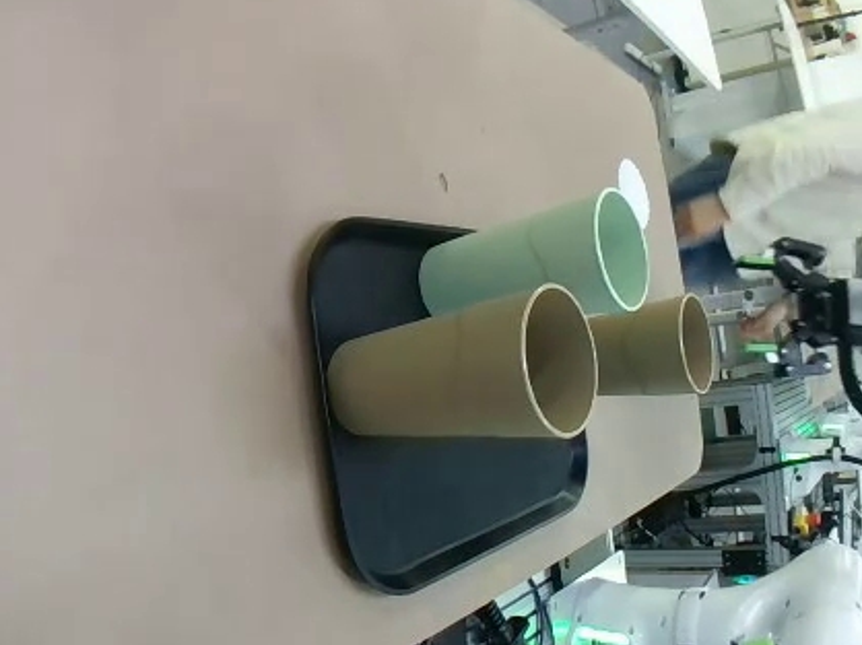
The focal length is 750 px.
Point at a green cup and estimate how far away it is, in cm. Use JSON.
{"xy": [584, 246], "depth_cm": 47.7}
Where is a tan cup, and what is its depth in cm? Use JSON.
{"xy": [502, 365], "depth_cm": 38.7}
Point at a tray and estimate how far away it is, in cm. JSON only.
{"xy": [423, 507], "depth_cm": 54.9}
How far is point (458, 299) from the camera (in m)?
0.55
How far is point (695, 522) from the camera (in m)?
2.75
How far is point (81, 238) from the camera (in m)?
0.34
